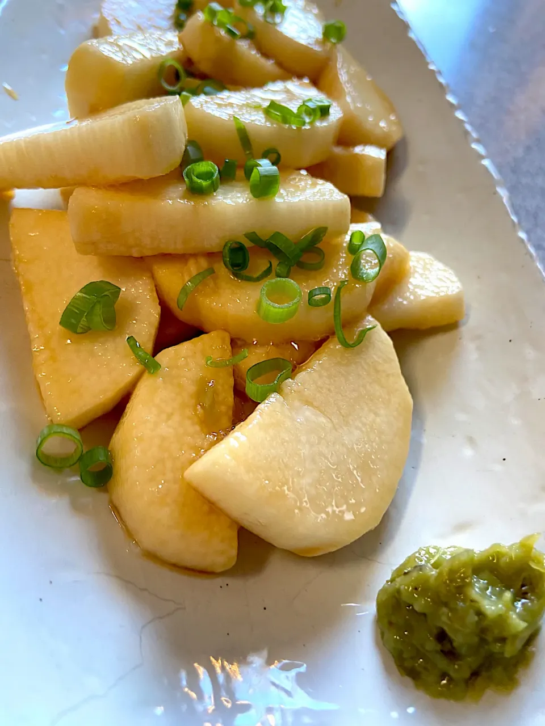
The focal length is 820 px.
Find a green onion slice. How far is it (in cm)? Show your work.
Position in the image: (339, 322)
Edges: (336, 289), (354, 347)
Span in the image = √((354 - 336)² + (347 - 289)²) = 61 px
Physical span ≈ 1.1 cm
Depth = focal length · physical span / span in the image = 820 · 1.1 / 61 = 14.8 cm
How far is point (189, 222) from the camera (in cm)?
15.0
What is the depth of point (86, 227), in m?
0.149
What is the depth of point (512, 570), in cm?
14.1
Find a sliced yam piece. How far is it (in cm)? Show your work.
Position in the image: (199, 215)
Edges: (70, 222), (349, 205)
Span in the image = √((349 - 70)² + (222 - 205)²) = 280 px
Physical span ≈ 5.2 cm
Depth = focal length · physical span / span in the image = 820 · 5.2 / 280 = 15.2 cm
